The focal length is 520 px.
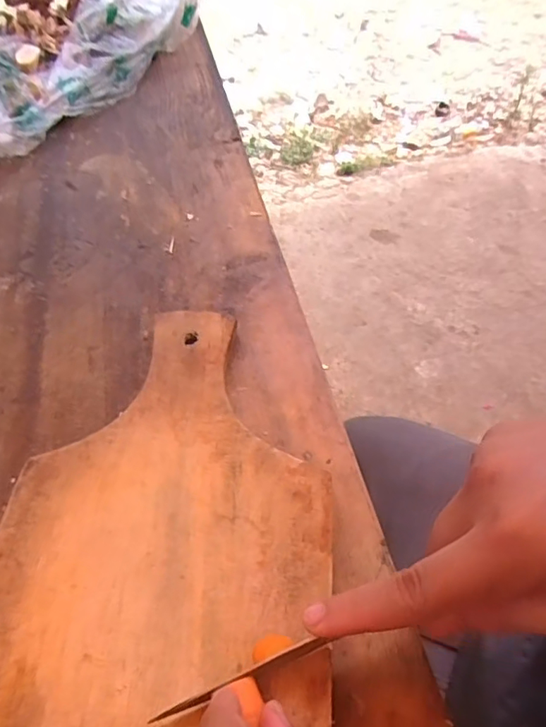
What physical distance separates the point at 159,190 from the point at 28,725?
38.3 cm

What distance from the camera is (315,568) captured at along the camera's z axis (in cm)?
22.9

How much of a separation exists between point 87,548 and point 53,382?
0.408ft

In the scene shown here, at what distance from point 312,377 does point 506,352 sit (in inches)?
44.81

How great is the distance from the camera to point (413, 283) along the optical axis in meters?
1.46

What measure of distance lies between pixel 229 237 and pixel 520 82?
6.861 ft

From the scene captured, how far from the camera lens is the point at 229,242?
0.40m

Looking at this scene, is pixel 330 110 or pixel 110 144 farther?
pixel 330 110

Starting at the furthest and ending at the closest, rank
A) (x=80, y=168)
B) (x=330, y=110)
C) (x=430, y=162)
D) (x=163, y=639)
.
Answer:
(x=330, y=110) > (x=430, y=162) > (x=80, y=168) > (x=163, y=639)

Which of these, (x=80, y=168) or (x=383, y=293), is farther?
(x=383, y=293)

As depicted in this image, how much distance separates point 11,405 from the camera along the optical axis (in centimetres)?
31.7

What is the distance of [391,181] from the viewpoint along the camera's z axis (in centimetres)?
176.0

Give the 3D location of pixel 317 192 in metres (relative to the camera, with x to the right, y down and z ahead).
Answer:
(0.146, -0.548, 1.750)

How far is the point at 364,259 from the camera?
1.55 meters

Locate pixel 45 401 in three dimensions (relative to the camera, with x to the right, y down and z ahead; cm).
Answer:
(-13.9, 2.5, 31.8)

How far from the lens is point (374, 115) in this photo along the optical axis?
2.07 m

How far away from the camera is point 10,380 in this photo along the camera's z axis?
0.33 meters

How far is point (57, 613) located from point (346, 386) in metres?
1.10

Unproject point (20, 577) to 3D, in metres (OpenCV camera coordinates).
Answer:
(-0.117, 0.100, 0.233)

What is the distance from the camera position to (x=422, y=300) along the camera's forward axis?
142.9 centimetres

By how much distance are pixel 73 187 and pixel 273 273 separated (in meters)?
0.21

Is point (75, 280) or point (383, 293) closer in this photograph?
point (75, 280)

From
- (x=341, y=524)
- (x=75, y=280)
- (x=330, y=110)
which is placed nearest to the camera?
(x=341, y=524)
